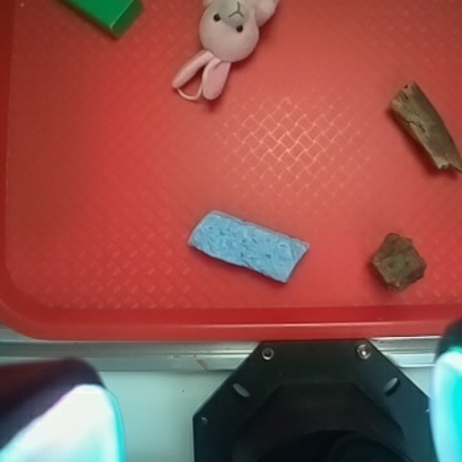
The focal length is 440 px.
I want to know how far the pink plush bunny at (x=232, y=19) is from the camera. Roughly 26.2 cm
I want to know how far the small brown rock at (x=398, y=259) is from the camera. Roughly 27.0 cm
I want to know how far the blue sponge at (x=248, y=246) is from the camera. Roughly 27.0 cm
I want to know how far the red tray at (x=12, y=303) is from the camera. Roughly 26.6 cm
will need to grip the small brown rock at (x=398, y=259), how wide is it Roughly 3.0 cm
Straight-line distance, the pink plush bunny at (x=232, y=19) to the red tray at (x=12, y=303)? Roughly 22.4 cm
